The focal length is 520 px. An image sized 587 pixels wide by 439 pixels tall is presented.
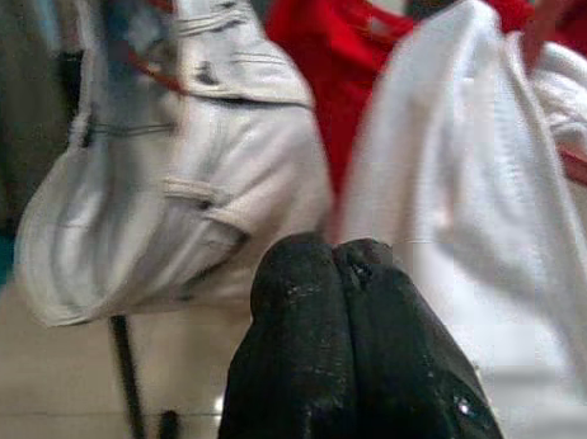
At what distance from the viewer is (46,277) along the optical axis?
459mm

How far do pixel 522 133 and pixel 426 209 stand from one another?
38 millimetres

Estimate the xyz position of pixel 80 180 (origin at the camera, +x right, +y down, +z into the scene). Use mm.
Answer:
(-197, -36, 479)

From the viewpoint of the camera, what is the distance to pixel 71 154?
1.483 feet

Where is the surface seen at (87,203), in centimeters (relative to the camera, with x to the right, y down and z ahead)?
(-19.8, -1.5, 49.5)

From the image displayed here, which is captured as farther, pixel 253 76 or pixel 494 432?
pixel 253 76

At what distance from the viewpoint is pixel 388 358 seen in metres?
0.062

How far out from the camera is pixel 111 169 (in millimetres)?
532

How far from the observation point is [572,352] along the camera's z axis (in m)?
0.144

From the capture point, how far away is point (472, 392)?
2.34 inches

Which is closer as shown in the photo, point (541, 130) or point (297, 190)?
point (541, 130)

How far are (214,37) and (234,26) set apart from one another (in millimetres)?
18

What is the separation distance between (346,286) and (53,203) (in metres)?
0.449

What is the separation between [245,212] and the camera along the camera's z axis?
406mm

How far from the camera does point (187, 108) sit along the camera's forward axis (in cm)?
36.9

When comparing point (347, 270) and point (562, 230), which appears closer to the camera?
point (347, 270)

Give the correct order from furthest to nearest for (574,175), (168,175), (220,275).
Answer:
(220,275)
(168,175)
(574,175)

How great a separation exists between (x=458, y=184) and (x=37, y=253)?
41.4 cm

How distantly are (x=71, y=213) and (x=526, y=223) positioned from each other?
0.434m

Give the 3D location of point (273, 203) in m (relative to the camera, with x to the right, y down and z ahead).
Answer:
(-0.016, -0.013, 0.416)

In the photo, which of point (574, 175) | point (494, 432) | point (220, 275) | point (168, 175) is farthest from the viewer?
point (220, 275)

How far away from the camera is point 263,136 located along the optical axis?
1.282 ft
